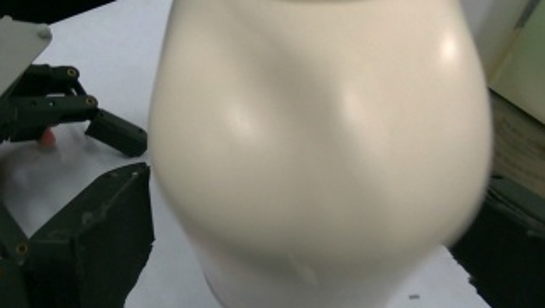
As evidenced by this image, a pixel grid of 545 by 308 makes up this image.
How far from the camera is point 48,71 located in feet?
0.736

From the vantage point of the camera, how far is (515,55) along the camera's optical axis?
0.589 ft

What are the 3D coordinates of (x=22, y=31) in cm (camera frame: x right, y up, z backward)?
(-11.4, 5.6, -16.5)

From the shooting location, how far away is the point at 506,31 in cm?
18.5

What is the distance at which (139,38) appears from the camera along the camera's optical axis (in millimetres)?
345

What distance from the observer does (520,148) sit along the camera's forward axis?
0.188 meters

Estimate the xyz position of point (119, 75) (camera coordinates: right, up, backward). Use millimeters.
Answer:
(-132, 68, -315)

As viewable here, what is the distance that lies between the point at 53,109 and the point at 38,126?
0.014 metres

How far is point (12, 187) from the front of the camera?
0.823 ft

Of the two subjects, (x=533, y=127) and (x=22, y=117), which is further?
(x=22, y=117)

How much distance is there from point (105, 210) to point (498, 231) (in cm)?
7.9

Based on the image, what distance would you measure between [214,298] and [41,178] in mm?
153

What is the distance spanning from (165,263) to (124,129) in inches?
3.61

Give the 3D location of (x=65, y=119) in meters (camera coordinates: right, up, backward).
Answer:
(-0.132, 0.022, -0.231)

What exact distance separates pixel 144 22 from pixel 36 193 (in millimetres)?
195

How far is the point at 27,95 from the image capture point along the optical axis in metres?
0.220

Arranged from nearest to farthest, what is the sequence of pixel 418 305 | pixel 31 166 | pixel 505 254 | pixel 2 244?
pixel 505 254
pixel 2 244
pixel 418 305
pixel 31 166

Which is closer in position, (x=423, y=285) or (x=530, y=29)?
(x=530, y=29)

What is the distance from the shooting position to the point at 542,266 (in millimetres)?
65

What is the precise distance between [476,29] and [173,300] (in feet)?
0.719

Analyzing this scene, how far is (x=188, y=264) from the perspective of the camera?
21.6 cm

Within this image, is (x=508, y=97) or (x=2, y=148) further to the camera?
(x=2, y=148)

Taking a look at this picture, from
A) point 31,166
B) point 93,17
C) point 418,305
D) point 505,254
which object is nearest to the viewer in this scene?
point 505,254
